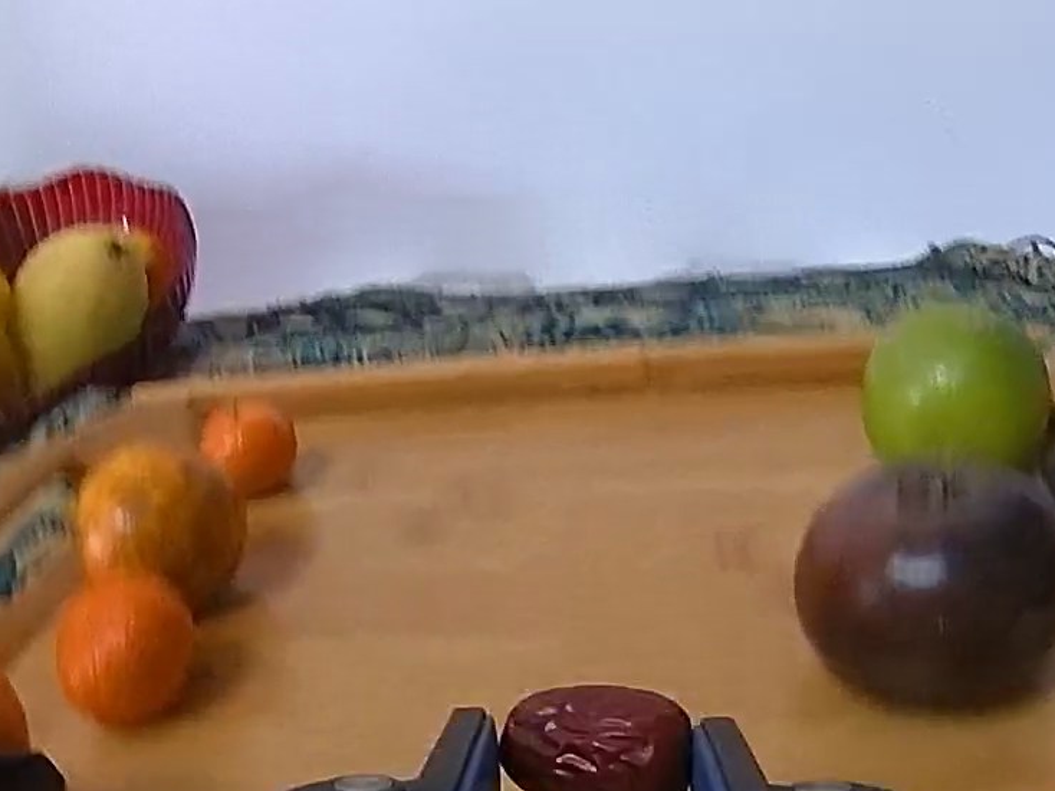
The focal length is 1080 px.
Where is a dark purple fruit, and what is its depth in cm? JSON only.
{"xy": [932, 577], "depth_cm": 21.5}
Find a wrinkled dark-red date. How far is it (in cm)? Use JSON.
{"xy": [579, 745], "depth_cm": 13.6}
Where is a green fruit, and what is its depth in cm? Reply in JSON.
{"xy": [955, 383], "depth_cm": 28.8}
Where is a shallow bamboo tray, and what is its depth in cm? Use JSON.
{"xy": [492, 531], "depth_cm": 33.0}
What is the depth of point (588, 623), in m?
0.280
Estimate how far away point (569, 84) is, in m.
0.661
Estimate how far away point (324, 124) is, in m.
0.693
